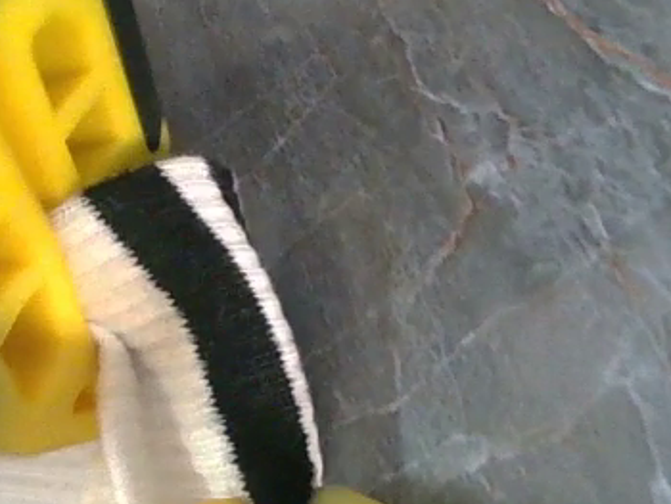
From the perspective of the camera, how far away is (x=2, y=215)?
0.247 ft

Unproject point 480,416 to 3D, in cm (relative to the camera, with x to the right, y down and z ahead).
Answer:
(1.7, 2.0, 9.3)

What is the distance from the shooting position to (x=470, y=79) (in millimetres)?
104

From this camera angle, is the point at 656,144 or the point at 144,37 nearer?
the point at 656,144

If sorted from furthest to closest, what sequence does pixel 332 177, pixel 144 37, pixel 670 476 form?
pixel 144 37, pixel 332 177, pixel 670 476

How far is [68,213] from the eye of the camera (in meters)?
0.09

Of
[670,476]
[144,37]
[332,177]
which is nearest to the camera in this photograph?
[670,476]

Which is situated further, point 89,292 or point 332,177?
point 332,177

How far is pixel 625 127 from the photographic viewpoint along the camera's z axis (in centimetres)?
9.2

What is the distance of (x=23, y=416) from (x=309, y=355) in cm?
3.9

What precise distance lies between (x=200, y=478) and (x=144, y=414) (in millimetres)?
11

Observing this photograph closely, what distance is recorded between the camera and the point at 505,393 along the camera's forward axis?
92 millimetres

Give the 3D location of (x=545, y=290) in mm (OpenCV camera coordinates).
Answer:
(25, 5, 93)

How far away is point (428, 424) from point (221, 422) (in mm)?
26

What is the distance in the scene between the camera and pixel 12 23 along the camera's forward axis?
0.243 feet

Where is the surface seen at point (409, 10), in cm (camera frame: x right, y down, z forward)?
(1.1, -3.5, 11.1)

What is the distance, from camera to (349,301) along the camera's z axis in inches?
4.12

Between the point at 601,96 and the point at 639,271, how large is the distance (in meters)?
0.02

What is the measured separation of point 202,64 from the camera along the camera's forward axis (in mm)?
128

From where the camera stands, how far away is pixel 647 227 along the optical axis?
0.09 meters

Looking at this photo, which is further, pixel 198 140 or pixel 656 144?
pixel 198 140

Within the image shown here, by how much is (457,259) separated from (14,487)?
80mm

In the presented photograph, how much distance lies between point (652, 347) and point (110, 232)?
0.06 metres
